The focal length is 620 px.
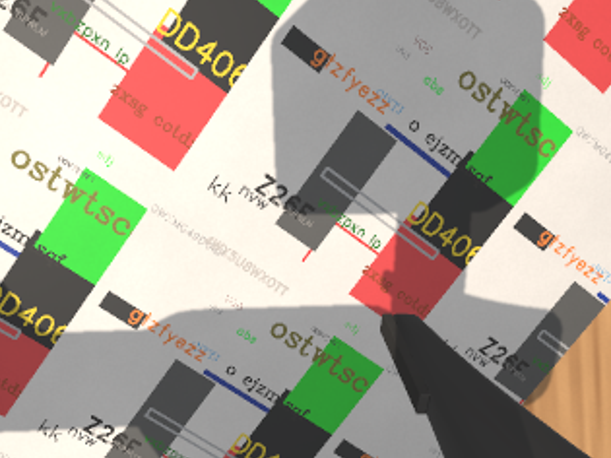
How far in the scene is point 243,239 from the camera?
0.492ft

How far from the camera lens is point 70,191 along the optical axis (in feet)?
0.451

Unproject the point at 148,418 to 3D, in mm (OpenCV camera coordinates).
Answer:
(-40, 49, 152)

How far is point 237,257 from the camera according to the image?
0.494ft

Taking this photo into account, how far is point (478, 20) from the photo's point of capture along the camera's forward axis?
0.155 meters

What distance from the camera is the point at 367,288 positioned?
0.161 m

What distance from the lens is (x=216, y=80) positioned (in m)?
0.142

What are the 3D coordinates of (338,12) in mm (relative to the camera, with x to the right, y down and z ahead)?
(6, -48, 146)

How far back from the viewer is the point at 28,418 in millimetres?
144

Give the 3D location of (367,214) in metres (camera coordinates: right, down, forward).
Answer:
(0.014, -0.003, 0.157)

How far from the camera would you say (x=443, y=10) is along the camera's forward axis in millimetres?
152

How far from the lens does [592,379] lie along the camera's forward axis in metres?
0.183
